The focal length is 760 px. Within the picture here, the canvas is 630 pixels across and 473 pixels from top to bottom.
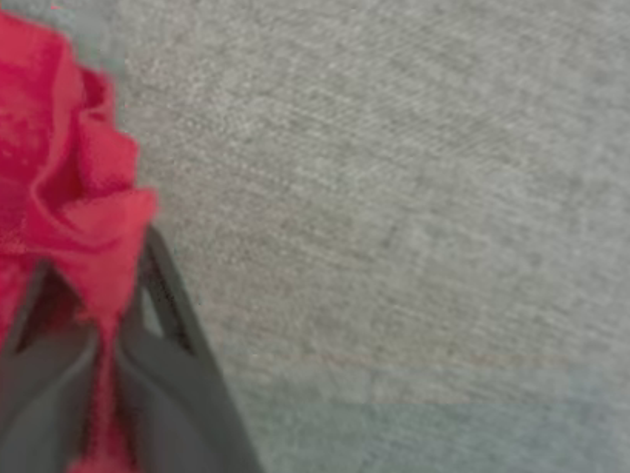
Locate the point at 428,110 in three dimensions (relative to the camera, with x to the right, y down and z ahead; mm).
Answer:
(17, -20, 126)

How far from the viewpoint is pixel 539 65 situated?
0.427 feet

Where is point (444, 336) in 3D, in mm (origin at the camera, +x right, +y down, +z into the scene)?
(19, 15, 129)

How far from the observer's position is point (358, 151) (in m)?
0.12

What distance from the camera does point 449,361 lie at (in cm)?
12.9

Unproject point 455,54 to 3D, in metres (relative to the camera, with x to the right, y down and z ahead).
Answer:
(0.021, -0.028, 0.127)

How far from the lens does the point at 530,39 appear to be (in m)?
0.13

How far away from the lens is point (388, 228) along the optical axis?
12.6cm

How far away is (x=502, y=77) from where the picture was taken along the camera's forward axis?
0.13 meters

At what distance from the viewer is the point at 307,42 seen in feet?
0.39

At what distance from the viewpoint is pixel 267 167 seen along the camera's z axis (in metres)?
0.12

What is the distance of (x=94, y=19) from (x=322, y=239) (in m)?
0.05

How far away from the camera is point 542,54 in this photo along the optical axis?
130mm
